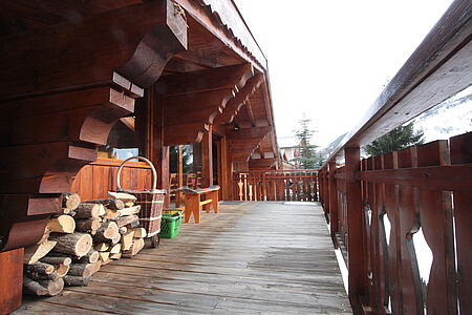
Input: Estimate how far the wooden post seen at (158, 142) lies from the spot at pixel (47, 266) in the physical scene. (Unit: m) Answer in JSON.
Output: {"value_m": 2.37}
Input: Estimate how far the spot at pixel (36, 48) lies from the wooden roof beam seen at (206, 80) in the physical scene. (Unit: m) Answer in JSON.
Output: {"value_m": 2.46}
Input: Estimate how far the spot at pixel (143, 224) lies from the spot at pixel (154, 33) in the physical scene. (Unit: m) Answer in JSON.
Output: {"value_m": 2.11}
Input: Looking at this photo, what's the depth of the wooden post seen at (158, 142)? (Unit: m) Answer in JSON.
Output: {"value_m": 4.32}
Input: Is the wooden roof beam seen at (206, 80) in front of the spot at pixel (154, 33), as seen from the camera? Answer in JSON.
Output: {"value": false}
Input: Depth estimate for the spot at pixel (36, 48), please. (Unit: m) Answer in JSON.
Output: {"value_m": 2.04}
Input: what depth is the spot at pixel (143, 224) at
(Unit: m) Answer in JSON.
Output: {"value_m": 3.15}
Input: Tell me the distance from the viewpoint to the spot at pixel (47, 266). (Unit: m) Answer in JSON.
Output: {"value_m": 2.26}
